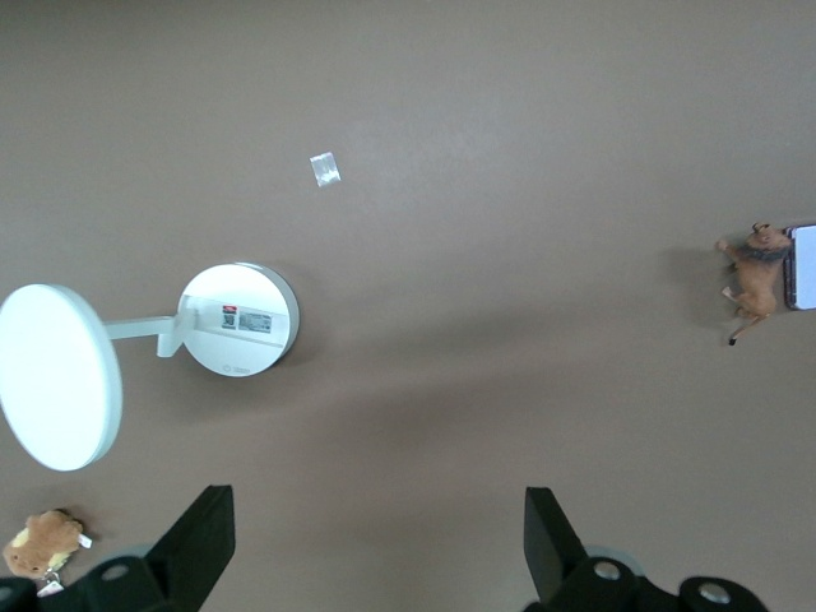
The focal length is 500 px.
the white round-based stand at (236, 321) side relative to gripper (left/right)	left
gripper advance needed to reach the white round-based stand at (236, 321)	35.0 cm
